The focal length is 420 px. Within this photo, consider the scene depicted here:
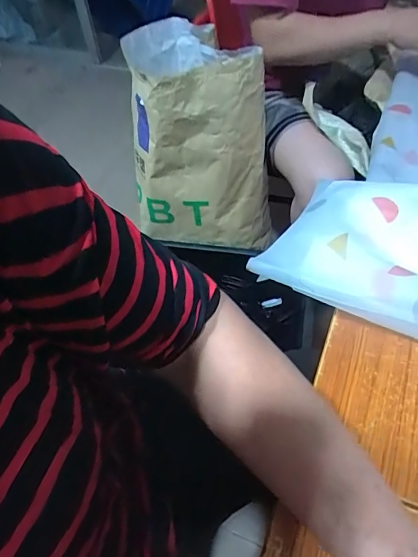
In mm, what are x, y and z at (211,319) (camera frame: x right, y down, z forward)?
(1, 29, 302)

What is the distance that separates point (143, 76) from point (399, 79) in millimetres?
435

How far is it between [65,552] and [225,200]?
0.654 metres

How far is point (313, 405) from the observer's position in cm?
27.9

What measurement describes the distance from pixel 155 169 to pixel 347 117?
383 mm

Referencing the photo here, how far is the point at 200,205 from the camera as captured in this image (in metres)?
0.816

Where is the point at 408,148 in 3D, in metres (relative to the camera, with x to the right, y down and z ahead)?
(0.272, -0.177, 0.575)

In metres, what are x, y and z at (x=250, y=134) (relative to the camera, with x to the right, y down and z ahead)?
(0.076, -0.262, 0.768)

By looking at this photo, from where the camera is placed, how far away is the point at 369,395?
36.4 cm

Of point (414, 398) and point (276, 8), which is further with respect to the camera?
point (276, 8)

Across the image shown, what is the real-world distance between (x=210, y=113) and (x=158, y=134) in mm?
94

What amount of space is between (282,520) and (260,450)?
2.62 inches

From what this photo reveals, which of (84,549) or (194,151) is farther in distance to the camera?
(194,151)

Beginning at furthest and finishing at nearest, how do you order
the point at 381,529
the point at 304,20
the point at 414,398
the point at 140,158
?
the point at 140,158 > the point at 304,20 > the point at 414,398 > the point at 381,529

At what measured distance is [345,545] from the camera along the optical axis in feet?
0.762

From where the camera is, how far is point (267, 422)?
278mm

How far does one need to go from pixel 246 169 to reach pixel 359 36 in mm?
295

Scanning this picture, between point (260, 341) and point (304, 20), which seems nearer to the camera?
point (260, 341)

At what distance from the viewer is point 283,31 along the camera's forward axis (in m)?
0.708

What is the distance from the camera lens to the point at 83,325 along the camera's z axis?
9.50 inches

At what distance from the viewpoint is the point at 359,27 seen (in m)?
0.697

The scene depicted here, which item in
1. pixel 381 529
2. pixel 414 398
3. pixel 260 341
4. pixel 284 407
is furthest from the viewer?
pixel 414 398

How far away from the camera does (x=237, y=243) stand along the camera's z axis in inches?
35.69
